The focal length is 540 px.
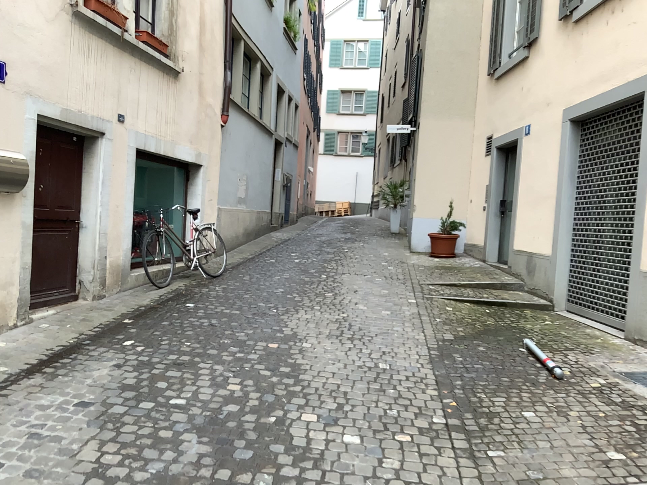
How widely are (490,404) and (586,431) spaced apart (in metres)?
0.59

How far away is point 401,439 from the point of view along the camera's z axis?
10.0 ft

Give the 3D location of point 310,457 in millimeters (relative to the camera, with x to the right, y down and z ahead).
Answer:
(-38, 1109, 2799)

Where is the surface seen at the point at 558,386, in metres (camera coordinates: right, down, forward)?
(1.71, 1.02, 3.85)

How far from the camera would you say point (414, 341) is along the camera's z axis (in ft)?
16.0

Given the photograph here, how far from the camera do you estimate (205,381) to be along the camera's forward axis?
12.0 ft

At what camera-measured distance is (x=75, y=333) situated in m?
4.48

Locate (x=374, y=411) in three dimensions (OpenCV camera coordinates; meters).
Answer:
(0.35, 1.06, 3.39)

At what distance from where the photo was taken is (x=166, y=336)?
457 cm

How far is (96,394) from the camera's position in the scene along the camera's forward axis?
132 inches

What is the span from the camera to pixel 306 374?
3949mm

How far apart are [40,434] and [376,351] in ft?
8.52

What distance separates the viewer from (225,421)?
3113 mm

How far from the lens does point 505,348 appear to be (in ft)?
15.6
